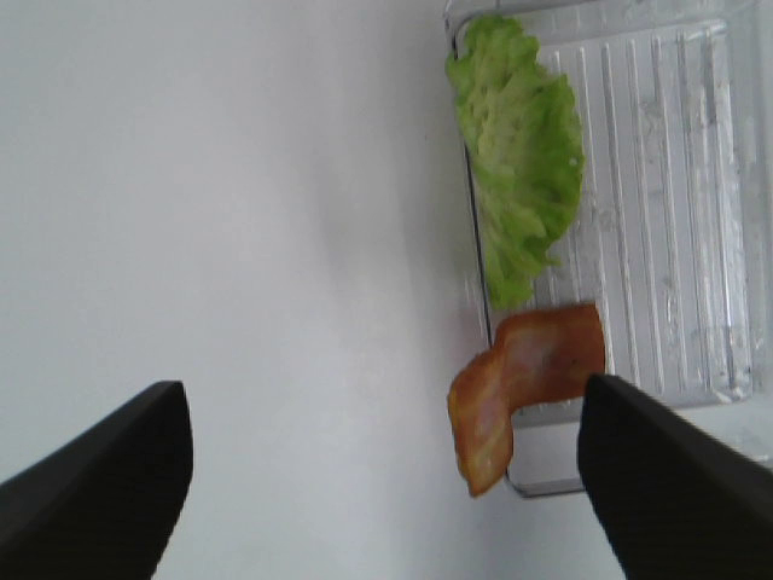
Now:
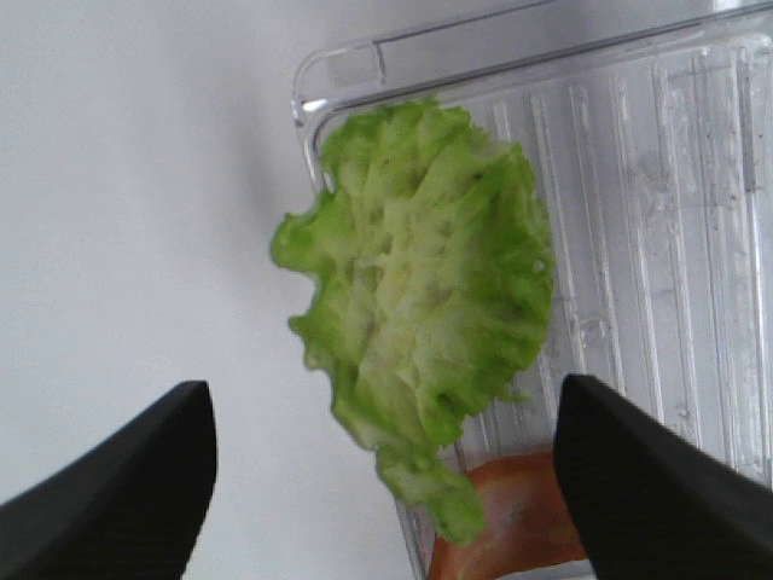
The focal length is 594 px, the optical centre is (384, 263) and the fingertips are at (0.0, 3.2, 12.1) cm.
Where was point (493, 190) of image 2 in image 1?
[546, 107]
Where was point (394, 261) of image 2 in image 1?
[487, 129]
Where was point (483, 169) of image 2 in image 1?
[542, 86]
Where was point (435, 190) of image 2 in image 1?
[513, 92]
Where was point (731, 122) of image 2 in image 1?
[700, 77]
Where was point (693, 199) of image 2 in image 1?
[676, 126]
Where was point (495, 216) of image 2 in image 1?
[546, 125]
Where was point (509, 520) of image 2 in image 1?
[540, 361]
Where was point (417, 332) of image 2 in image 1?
[492, 195]
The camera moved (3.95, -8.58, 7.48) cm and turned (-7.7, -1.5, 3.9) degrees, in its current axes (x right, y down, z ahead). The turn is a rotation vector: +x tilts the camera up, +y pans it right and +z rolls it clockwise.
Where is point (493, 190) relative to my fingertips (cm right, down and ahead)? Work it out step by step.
Match in image 1: (546, 107)
Lens distortion: small
Corrected for the turn = (546, 107) rotated by (7.7, 1.5, -3.9) degrees = (557, 4)
Disparity in y = 4 - 190 = -186 px
Pixels from centre = 4 - 263 = -259 px
Depth = (focal length · move down - pixels from centre · move ahead) / disparity = (594 · (-8.58) - (-259) · 7.48) / (-186) = (-5096.52 - (-1937.32)) / (-186) = -3159.2 / (-186) = 17.0 cm
Right of the camera = (x - centre x) · depth / focal length = (493 - 384) · 17.0 / 594 = 3.1 cm
Down from the camera = (y - centre y) · depth / focal length = (190 - 263) · 17.0 / 594 = -2.1 cm
Offset = (right, down, depth) - fingertips = (3.1, -2.1, 17.0) - (0.0, 3.2, 12.1) = (3.1, -5.3, 4.9) cm
Between the fingers? no
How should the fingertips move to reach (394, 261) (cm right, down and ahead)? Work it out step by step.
Match in image 1: (487, 129)
Lens distortion: small
Corrected for the turn = (487, 129) rotated by (7.7, 1.5, -3.9) degrees = (495, 33)
Disparity in y = 33 - 261 = -228 px
Pixels from centre = 33 - 263 = -230 px
Depth = (focal length · move down - pixels from centre · move ahead) / disparity = (594 · (-8.58) - (-230) · 7.48) / (-228) = (-5096.52 - (-1720.4)) / (-228) = -3376.12 / (-228) = 14.8 cm
Right of the camera = (x - centre x) · depth / focal length = (394 - 384) · 14.8 / 594 = 0.2 cm
Down from the camera = (y - centre y) · depth / focal length = (261 - 263) · 14.8 / 594 = 0.0 cm
Offset = (right, down, depth) - fingertips = (0.2, 0.0, 14.8) - (0.0, 3.2, 12.1) = (0.2, -3.2, 2.7) cm
Between the fingers? no
